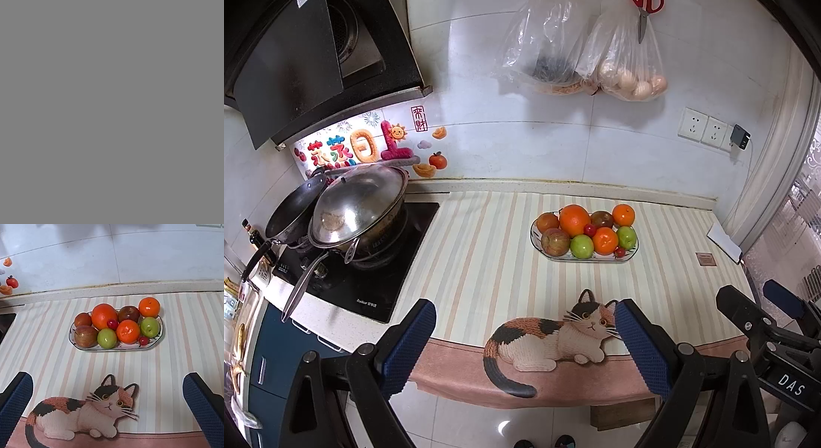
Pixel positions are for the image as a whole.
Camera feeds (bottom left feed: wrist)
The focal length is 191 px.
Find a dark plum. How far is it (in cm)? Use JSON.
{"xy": [128, 313], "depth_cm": 53.1}
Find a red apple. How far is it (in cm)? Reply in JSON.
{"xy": [86, 335], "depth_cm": 50.1}
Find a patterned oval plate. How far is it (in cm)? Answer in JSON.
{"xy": [154, 341], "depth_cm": 49.8}
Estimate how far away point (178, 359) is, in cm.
46.4
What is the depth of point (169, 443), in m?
0.319
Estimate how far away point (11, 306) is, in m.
0.786
